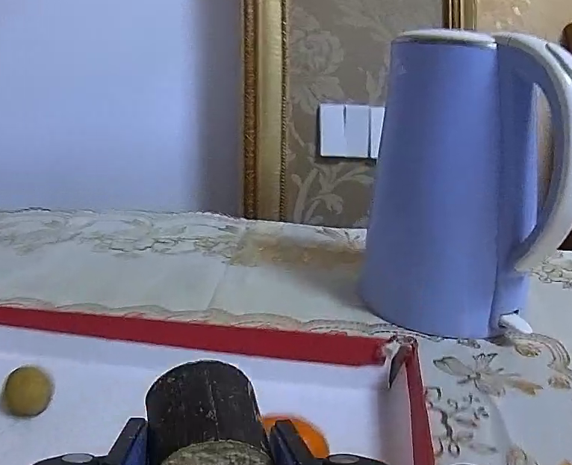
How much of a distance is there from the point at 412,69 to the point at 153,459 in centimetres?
36.5

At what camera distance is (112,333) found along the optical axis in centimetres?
34.6

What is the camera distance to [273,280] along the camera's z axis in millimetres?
517

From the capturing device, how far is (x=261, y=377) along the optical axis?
1.104 feet

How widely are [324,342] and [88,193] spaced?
2.643ft

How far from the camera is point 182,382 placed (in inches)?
5.18

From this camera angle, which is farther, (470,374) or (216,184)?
(216,184)

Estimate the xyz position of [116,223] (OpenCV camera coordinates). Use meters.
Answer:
(-0.212, -0.013, 0.683)

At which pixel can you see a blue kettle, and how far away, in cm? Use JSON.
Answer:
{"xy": [455, 190], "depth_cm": 39.9}

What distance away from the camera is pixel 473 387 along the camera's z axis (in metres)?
0.346

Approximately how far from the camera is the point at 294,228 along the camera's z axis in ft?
2.261

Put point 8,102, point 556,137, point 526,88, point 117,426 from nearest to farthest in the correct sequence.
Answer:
point 117,426 < point 556,137 < point 526,88 < point 8,102

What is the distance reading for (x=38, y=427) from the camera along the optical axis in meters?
0.276

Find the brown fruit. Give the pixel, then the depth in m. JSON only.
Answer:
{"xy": [28, 392], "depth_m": 0.277}

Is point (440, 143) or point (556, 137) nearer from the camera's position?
point (556, 137)

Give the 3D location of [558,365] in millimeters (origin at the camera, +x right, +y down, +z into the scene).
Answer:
(209, 92, 378)

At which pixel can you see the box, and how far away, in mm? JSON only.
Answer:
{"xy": [157, 330], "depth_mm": 344}

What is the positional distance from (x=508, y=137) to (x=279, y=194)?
60.0 centimetres

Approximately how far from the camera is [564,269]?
23.31 inches

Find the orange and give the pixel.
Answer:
(310, 436)

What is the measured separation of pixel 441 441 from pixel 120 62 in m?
0.895
